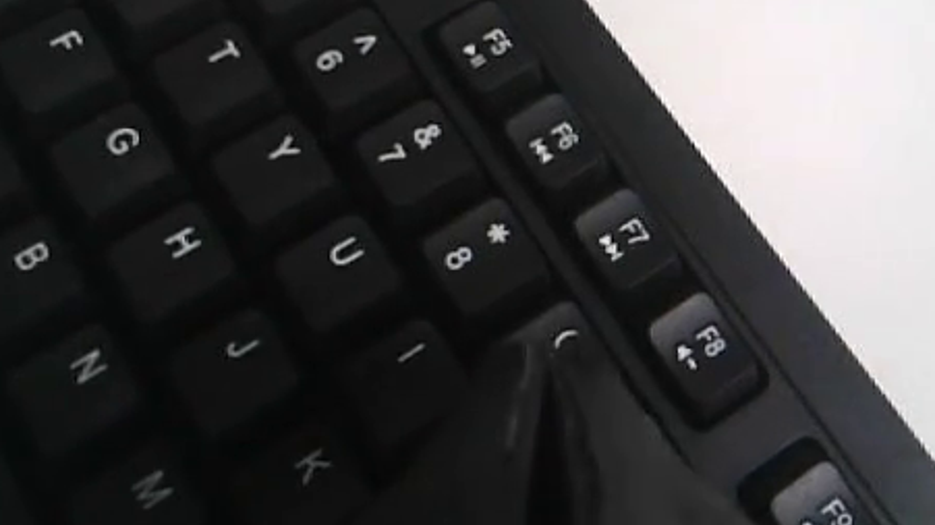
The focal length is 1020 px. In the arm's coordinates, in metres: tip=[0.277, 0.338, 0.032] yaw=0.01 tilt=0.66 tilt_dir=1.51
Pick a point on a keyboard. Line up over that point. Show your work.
Keyboard: pixel (235, 146)
Going straight down, the gripper lands at: (528, 480)
Error right in the image ≈ -0.046 m
Error up in the image ≈ 0.048 m
Image right, in the arm's axes = (cos(yaw), sin(yaw)) = (cos(0.01), sin(0.01)) = (1.000, 0.010)
Image up, in the arm's axes = (-sin(yaw), cos(yaw)) = (-0.010, 1.000)
Move = error right × image right + error up × image up = -0.046 × (1.000, 0.010) + 0.048 × (-0.010, 1.000) = (-0.046, 0.048) m
Goal = tip + move = (0.277, 0.338) + (-0.046, 0.048) = (0.231, 0.386) m
Distance to move = √((-0.046)² + 0.048²) = 0.066 m
Lined up already (within 0.02 m)? 0.066 ≥ 0.02, so no
